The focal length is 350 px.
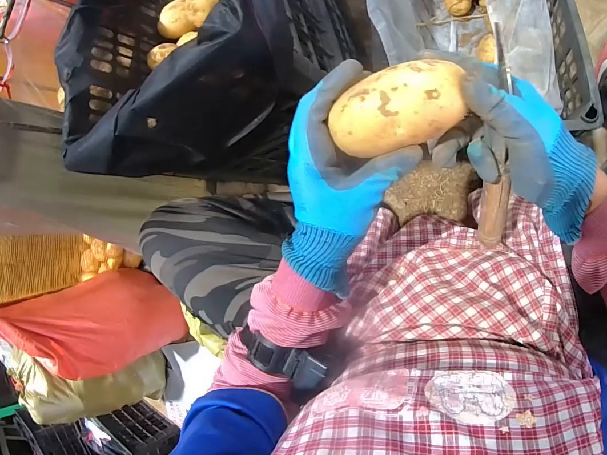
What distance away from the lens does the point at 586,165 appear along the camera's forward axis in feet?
0.644

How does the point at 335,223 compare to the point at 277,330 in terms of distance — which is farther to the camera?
the point at 277,330

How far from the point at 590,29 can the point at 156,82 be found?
833mm

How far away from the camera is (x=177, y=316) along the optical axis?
104.1 centimetres

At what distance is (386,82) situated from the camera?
0.700 ft

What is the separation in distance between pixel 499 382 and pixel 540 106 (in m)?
0.209

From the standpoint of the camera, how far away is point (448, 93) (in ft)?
0.692

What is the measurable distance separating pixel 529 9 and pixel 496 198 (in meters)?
0.431

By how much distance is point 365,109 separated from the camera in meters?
0.220

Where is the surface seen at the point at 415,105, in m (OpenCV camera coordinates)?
(0.073, -0.080, 0.213)

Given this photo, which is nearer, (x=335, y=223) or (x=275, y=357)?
(x=335, y=223)

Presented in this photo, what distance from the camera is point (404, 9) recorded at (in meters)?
0.554

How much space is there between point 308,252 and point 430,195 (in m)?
0.502

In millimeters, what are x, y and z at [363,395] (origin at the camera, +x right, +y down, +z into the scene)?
(38, 120, 226)

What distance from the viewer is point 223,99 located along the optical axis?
0.388 meters

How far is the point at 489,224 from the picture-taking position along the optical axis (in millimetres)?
296

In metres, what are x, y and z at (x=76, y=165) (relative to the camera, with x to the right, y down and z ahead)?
(-0.289, -0.066, 0.371)

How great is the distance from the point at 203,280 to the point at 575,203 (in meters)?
0.430

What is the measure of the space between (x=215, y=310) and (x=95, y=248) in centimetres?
68.7

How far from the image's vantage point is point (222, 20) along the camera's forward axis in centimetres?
24.9
